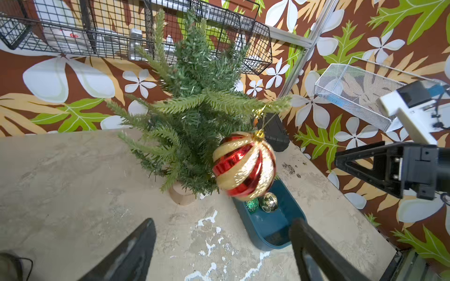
<question>the red-and-gold striped ornament near (243, 165) how wide
Use centimetres.</question>
<answer>6.8</answer>
